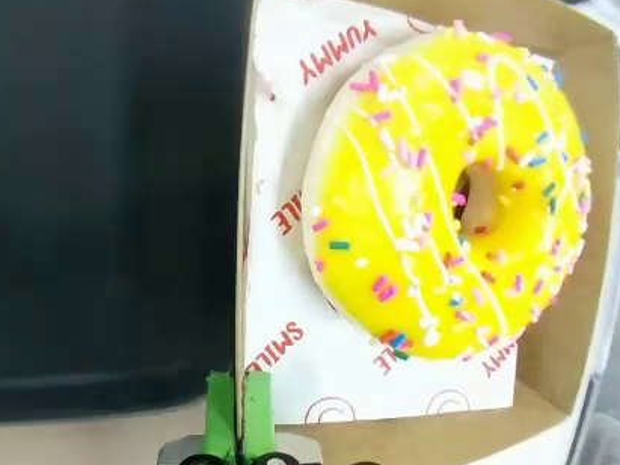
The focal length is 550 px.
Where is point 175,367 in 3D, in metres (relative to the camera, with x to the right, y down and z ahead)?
(-0.064, 0.065, 0.252)

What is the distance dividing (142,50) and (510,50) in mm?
157

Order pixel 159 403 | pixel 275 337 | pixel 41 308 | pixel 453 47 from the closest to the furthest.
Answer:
pixel 453 47 < pixel 275 337 < pixel 41 308 < pixel 159 403

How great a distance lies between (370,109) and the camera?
13.3 centimetres

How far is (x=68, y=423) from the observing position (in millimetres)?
235

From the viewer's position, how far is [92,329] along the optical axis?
0.762 feet

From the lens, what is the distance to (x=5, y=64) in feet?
0.647

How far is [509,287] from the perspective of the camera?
156mm

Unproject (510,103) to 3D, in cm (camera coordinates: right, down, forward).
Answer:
(5.6, -3.5, 14.1)

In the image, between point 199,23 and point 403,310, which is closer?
point 403,310

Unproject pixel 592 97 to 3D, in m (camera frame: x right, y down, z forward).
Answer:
(0.103, -0.049, 0.177)

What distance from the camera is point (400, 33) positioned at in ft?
0.524

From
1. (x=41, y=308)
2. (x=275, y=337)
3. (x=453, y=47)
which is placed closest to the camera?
(x=453, y=47)

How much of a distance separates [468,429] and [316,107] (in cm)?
12.5

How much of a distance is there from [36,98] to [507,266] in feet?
0.633

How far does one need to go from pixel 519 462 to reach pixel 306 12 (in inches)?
15.69

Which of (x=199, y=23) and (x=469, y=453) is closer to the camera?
(x=469, y=453)

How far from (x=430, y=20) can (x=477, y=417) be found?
0.141 m

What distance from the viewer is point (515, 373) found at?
214mm

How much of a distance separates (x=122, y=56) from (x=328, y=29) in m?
0.112

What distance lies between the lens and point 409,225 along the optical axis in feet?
0.455

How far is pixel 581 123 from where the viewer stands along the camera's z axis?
0.596 ft

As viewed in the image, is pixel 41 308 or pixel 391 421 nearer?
pixel 391 421
